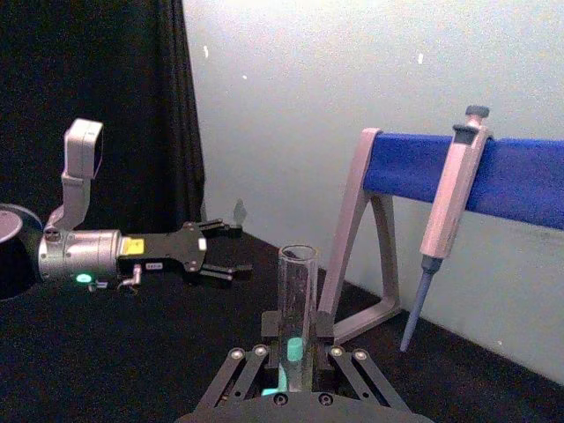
nearest to cam (the test tube at x=299, y=292|the surface at x=463, y=367): test tube at x=299, y=292
nearest to cam (the surface at x=436, y=46|the surface at x=149, y=83): surface at x=436, y=46
nearest to cam (the surface at x=354, y=111|the surface at x=144, y=42): surface at x=354, y=111
nearest to cam (the surface at x=247, y=338|the surface at x=89, y=31): surface at x=247, y=338
measured distance the test tube at x=299, y=292 to the surface at x=463, y=367 (inches): 14.5
